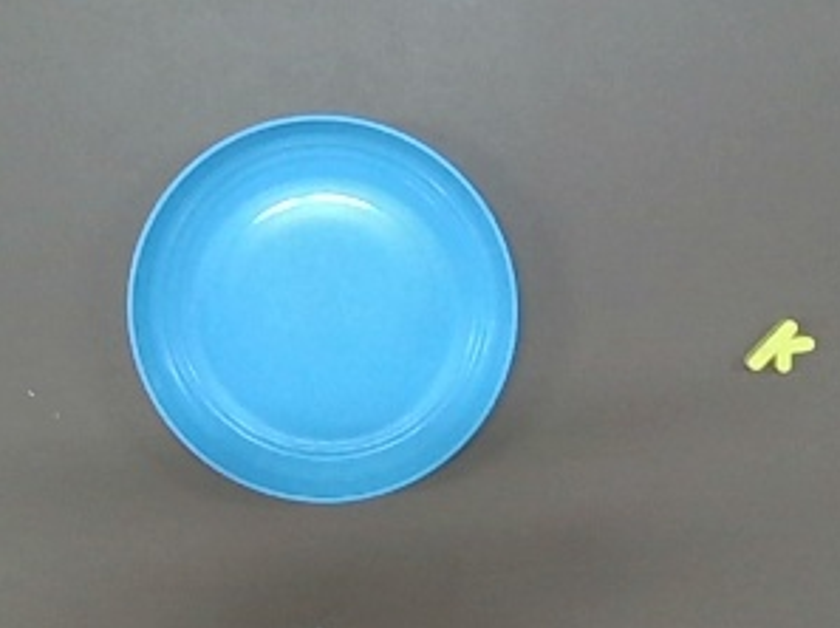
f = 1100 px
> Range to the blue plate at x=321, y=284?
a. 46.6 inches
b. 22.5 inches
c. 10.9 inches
b
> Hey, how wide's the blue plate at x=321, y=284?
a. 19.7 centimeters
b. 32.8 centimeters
a
